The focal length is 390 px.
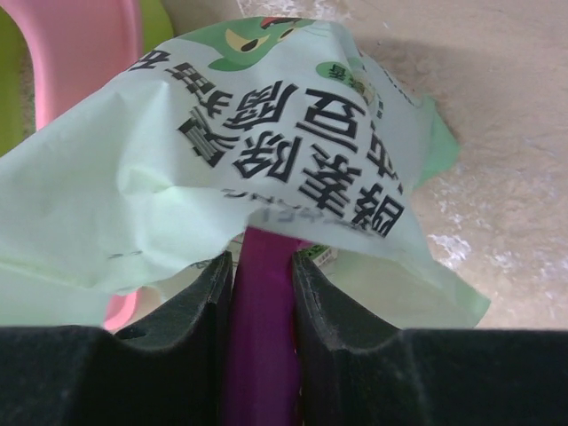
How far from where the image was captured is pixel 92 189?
5.00 inches

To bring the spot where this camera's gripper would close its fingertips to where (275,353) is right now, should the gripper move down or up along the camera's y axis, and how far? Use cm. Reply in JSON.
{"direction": "down", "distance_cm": 2.0}

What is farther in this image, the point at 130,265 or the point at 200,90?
the point at 200,90

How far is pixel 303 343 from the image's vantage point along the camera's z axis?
9.5 cm

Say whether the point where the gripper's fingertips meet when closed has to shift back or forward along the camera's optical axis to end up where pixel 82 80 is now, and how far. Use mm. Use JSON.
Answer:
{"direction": "forward", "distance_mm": 108}

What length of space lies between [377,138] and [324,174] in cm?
3.6

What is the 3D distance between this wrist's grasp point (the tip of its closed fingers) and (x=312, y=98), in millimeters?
66

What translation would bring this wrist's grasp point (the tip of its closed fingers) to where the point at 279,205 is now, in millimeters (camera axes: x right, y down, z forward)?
(7, -20, -31)

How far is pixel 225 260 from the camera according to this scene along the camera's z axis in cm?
13.0

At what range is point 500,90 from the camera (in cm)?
28.0

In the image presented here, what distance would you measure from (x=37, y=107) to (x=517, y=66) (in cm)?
32.6

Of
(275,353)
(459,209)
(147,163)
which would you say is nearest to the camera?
(275,353)

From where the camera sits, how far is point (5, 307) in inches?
4.62

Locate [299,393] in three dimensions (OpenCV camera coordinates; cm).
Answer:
(0.4, 4.5, 9.6)

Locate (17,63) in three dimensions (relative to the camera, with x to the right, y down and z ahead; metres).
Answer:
(-0.306, -0.172, 0.426)

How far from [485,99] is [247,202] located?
9.60 inches

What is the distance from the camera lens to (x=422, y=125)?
0.24 m

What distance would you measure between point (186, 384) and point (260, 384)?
0.130 feet

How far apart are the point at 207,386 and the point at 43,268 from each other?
74 mm

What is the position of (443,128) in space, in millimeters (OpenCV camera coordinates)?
(113, -60, 279)

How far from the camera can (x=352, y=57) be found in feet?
0.60

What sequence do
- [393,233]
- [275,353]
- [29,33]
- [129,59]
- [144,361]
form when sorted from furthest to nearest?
[129,59], [29,33], [393,233], [275,353], [144,361]

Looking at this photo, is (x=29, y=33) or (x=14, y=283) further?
(x=29, y=33)

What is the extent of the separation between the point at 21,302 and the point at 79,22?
206 mm

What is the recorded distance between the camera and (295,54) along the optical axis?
171 mm

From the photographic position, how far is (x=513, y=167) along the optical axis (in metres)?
0.29

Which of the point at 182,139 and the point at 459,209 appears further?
the point at 459,209
